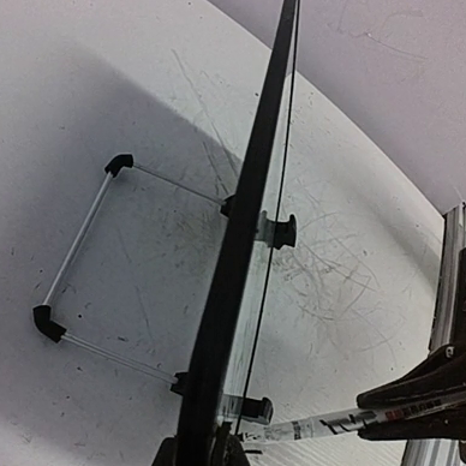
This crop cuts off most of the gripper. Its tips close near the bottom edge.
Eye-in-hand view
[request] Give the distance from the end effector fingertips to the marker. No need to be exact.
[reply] 9 cm
